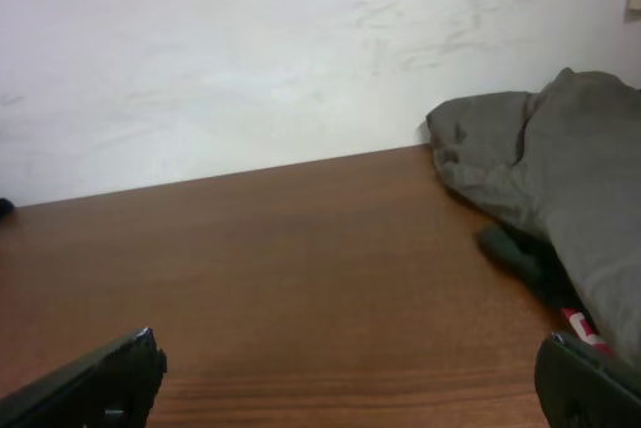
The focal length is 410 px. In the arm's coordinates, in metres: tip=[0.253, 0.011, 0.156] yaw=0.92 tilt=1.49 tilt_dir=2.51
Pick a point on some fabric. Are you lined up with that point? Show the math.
Fabric: at (611, 175)
Where the gripper would land, going straight down: below the image
Gap right in the image ≈ 0.215 m
Gap up in the image ≈ 0.262 m
Image right, in the arm's axes = (cos(yaw), sin(yaw)) = (cos(0.92), sin(0.92)) = (0.606, 0.796)
Image up, in the arm's axes = (-sin(yaw), cos(yaw)) = (-0.796, 0.606)
Move = gap right × image right + gap up × image up = 0.215 × (0.606, 0.796) + 0.262 × (-0.796, 0.606) = (-0.078, 0.330) m
Goal = tip + move = (0.253, 0.011) + (-0.078, 0.330) = (0.175, 0.341) m
Length of the move = √((-0.078)² + 0.330²) = 0.339 m
Lined up (within 0.02 m)? 0.339 ≥ 0.02, so no
